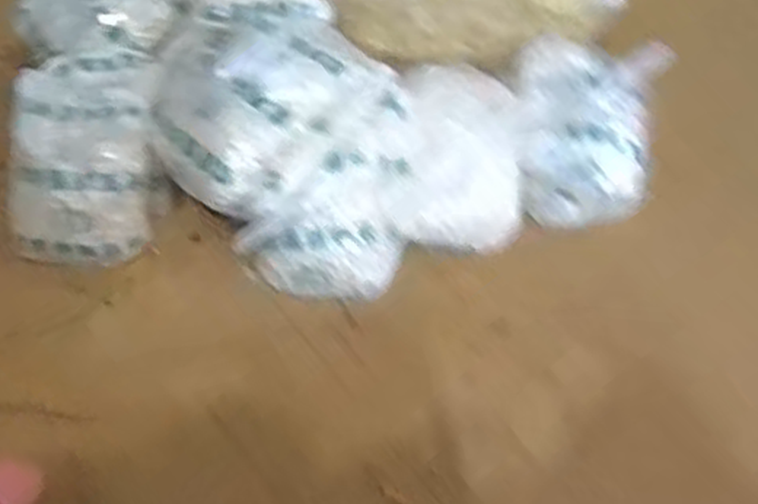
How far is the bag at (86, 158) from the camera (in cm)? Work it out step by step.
Opposite edges: (86, 54), (86, 265)
True size: about 33.3 cm
Size in pixels = 265 - 54 = 211 px
Focal length: about 840 px
Depth = focal length * true size / size in pixels = 840 * 33.3 / 211 = 132.6 cm
